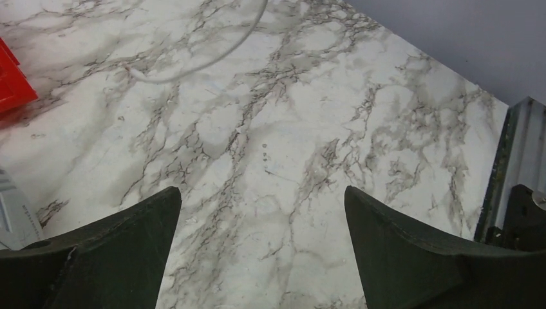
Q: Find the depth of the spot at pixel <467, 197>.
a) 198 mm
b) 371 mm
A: b
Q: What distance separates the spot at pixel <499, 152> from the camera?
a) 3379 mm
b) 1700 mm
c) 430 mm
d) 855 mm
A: c
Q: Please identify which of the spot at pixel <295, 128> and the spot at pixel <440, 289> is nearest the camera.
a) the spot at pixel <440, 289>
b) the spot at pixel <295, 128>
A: a
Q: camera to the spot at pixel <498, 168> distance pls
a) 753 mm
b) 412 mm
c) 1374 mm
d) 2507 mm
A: b
